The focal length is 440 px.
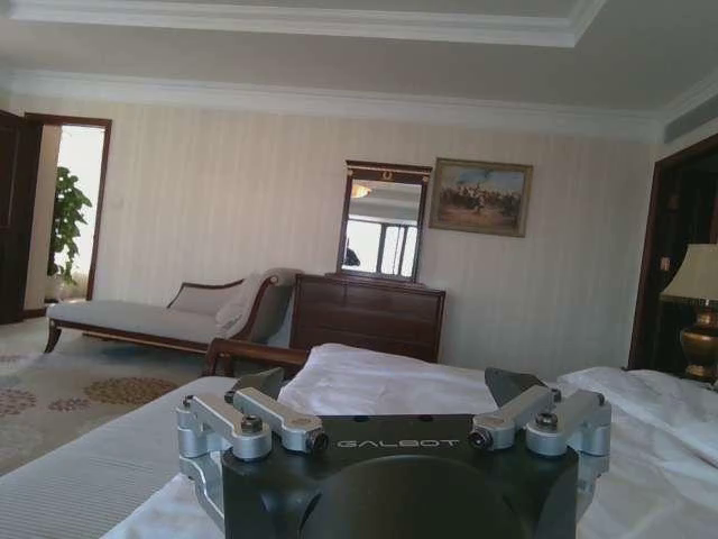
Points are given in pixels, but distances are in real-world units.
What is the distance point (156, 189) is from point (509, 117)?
3.243 m

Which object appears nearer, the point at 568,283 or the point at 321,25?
the point at 321,25

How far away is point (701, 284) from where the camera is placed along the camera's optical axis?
225.5 cm

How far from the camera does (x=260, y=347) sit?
6.457 feet

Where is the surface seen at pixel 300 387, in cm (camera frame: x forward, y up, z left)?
(129.6, -32.9, 17.7)

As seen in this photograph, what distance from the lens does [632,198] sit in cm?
356.9

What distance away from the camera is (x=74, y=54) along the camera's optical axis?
3.731 m

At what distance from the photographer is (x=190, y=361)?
375.4 cm

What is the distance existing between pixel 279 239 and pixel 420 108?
1677mm

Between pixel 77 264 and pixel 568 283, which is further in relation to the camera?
pixel 77 264

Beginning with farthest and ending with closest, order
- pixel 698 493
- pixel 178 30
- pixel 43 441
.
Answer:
pixel 178 30 → pixel 43 441 → pixel 698 493

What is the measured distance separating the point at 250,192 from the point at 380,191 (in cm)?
118.9

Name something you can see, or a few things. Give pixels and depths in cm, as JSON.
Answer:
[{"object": "duvet", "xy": [370, 383], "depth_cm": 138.1}]

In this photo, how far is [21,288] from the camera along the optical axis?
14.331 ft

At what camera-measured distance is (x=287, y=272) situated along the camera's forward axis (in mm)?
3369

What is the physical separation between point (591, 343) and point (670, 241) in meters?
0.973

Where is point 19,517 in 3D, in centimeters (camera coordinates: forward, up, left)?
(82.2, -45.1, 63.6)

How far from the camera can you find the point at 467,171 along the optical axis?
373.6 centimetres
